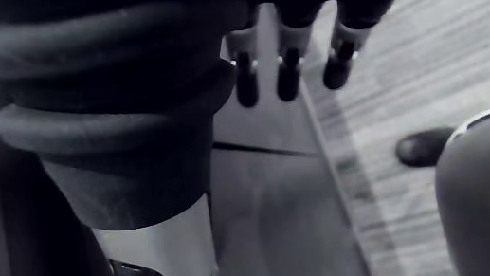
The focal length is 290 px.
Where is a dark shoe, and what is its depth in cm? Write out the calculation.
Position in the image: (417, 150)
Endpoints: (422, 132), (430, 166)
Span in pixels = √((430 − 422)² + (166 − 132)²) = 35 px
Actual span ≈ 6.4 cm
Depth = focal length × actual span / span in pixels = 290 × 6.4 / 35 = 53.0 cm
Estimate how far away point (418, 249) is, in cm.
53.0
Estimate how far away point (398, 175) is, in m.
0.550
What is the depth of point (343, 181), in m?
0.600
